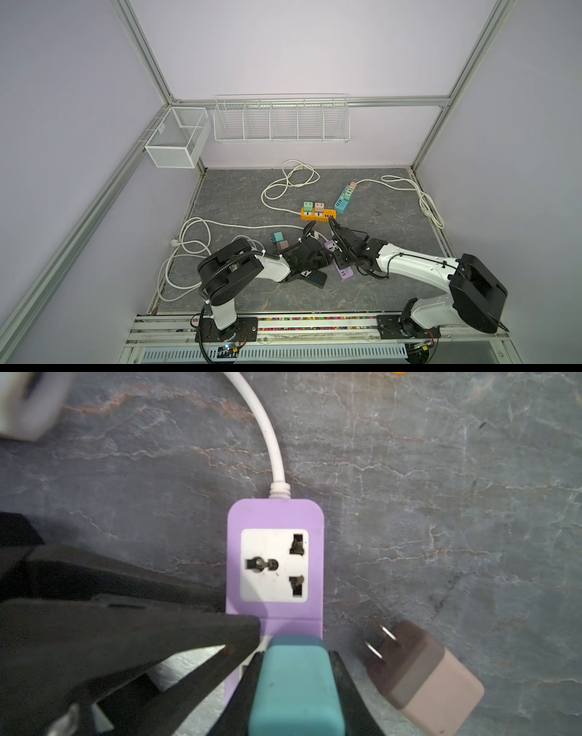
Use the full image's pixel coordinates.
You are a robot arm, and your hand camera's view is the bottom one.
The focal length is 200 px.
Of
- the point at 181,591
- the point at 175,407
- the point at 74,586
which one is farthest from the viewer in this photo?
the point at 175,407

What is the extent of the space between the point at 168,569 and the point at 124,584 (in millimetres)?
49

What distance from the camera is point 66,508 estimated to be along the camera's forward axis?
0.13 meters

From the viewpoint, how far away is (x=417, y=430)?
0.443ft

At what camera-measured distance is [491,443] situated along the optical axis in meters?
0.14

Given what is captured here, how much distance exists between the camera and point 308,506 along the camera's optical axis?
101mm

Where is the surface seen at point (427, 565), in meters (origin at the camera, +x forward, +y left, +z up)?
(0.134, -0.088, -0.011)

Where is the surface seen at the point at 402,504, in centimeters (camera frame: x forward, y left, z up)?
(13.4, -7.1, 2.7)

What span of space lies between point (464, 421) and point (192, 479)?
0.18 meters

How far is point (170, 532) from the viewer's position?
0.436 ft

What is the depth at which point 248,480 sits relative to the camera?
133mm

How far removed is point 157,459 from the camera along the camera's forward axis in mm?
133

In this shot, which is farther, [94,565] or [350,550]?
[350,550]

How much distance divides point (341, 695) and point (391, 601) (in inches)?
3.23

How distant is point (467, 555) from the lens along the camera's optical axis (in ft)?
0.44

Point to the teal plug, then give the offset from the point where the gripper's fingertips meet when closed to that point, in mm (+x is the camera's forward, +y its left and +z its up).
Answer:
[293, 689], offset (-32, -1, 10)

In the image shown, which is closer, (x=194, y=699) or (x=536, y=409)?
(x=194, y=699)

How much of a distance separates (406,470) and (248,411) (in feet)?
0.36
